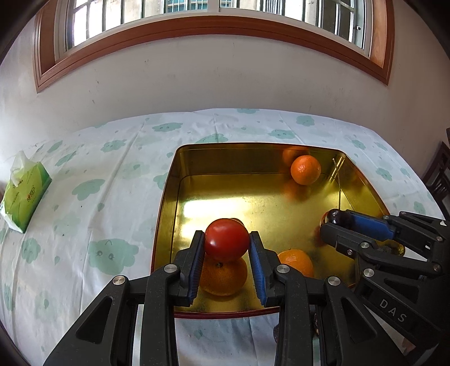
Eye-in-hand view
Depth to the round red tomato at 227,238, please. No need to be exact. Around 0.10 m.
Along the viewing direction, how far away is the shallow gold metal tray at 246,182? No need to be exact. Around 0.23 m.
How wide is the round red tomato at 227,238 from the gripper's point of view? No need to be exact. Around 0.03 m.
